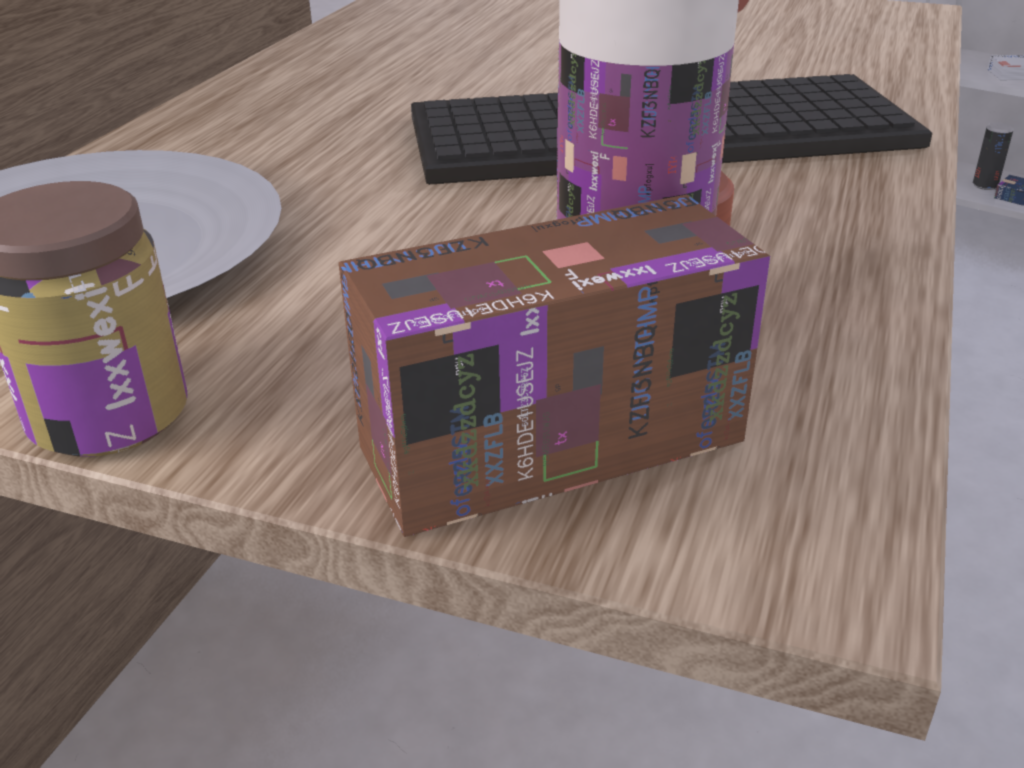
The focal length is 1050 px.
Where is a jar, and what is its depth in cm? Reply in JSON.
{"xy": [85, 320], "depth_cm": 41.9}
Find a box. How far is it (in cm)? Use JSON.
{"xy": [550, 356], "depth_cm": 39.5}
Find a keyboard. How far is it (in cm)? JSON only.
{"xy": [751, 128], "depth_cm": 73.5}
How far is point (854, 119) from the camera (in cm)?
74.7
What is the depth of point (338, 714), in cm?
115.0
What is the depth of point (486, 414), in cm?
39.7
